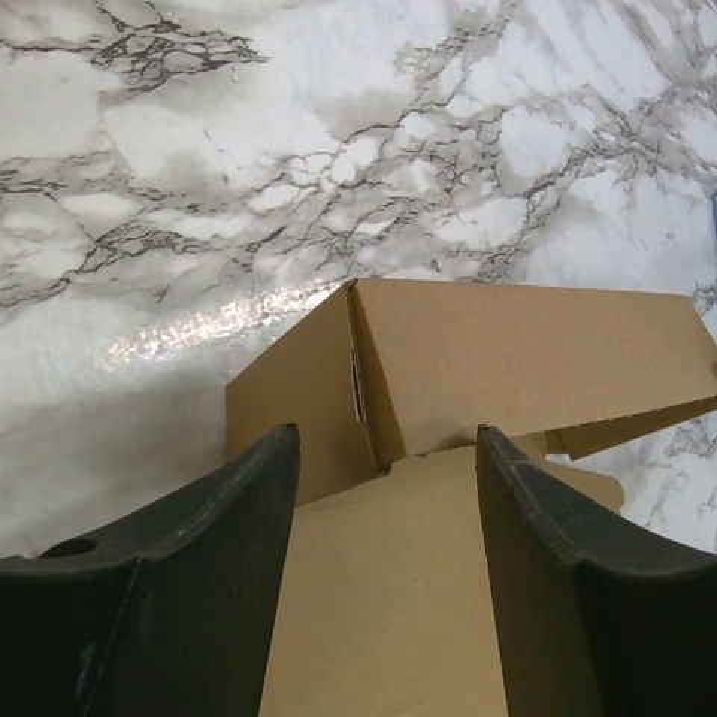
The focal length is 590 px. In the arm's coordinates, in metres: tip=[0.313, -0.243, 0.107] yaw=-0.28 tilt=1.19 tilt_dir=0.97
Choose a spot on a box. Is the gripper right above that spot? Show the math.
Box: at (387, 377)
Going straight down, the gripper lands at: (385, 439)
Gap right in the picture ≈ -0.005 m
Gap up in the picture ≈ 0.014 m
Picture right, in the arm's axes = (cos(yaw), sin(yaw)) = (cos(-0.28), sin(-0.28)) = (0.961, -0.276)
Picture up, in the arm's axes = (-sin(yaw), cos(yaw)) = (0.276, 0.961)
Move = gap right × picture right + gap up × picture up = -0.005 × (0.961, -0.276) + 0.014 × (0.276, 0.961) = (-0.001, 0.015) m
New position = tip + move = (0.313, -0.243) + (-0.001, 0.015) = (0.312, -0.228) m
Length of the move = √((-0.001)² + 0.015²) = 0.015 m
Lined up (within 0.02 m)? 0.015 < 0.02, so yes
